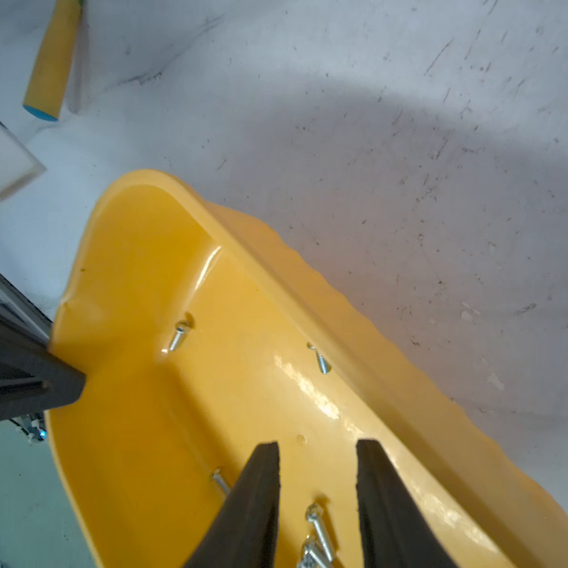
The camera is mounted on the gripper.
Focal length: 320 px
Would the screw at (x=315, y=511) remain out ahead of the end effector after it moves 3 cm forward? Return a boolean. true
How much should the hand move up or down, in its own frame, to line up with the screw at (x=315, y=511)? Roughly is fine. 12 cm down
